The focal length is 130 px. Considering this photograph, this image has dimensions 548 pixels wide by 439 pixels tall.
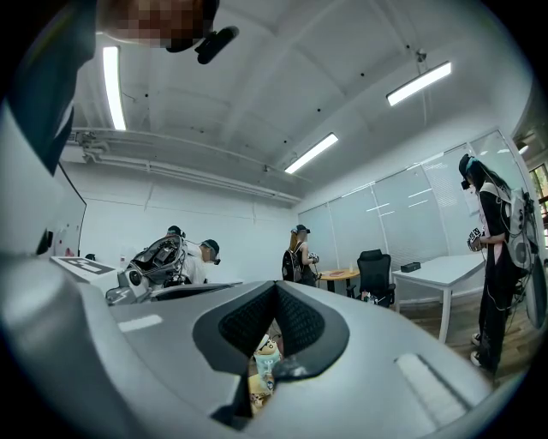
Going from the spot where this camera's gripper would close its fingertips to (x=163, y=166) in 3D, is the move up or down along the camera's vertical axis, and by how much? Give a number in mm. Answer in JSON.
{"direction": "up", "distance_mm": 906}

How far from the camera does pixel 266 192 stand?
9.867 ft

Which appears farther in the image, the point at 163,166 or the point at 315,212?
the point at 315,212

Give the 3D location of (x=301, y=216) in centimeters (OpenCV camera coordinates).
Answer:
(74.7, -1.0, 369.2)

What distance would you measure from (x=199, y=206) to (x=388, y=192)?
367.4cm

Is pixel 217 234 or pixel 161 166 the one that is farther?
pixel 217 234

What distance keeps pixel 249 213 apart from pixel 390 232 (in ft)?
9.804

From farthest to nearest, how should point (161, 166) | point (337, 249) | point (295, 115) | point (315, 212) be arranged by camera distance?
point (315, 212) > point (337, 249) > point (295, 115) > point (161, 166)

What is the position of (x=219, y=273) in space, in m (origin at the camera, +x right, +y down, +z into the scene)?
(-1.120, 1.133, 2.318)

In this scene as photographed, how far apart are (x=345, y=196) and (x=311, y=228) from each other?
1195 mm

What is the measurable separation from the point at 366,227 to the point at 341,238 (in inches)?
23.02

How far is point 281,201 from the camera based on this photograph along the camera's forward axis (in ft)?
12.829

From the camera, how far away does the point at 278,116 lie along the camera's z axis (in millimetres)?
2097

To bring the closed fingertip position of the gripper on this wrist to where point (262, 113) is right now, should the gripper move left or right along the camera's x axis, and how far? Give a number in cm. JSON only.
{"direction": "left", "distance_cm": 24.8}

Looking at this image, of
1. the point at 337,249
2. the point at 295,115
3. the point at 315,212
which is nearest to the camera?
the point at 295,115

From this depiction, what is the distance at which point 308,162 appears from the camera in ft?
10.830

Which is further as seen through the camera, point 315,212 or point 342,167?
point 315,212

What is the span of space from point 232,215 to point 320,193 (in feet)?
7.388

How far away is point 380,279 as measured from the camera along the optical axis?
1376mm

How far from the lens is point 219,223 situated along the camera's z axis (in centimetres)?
262.3

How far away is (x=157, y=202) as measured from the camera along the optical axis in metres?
1.931

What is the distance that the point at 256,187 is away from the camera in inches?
109.25

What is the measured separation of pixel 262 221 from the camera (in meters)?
3.306

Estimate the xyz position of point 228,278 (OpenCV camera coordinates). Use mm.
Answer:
(-975, 1250, 2393)

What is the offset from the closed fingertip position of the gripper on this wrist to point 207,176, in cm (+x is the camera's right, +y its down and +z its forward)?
(-125.0, -79.9, 204.4)

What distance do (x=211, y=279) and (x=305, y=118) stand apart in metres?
3.628

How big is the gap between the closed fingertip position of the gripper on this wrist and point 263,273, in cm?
310.4
